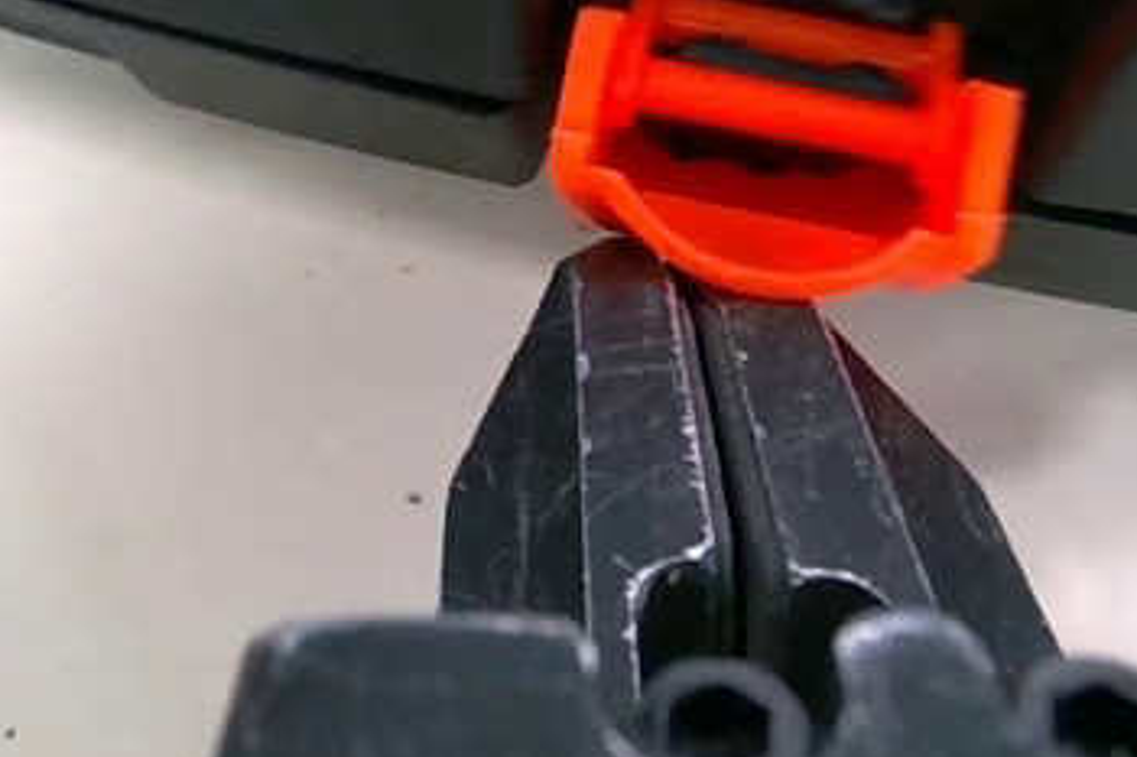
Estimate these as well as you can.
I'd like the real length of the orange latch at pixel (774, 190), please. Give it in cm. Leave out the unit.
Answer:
3
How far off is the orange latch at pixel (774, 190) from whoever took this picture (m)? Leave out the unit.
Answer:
0.09
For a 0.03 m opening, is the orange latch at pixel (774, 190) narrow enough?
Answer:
yes
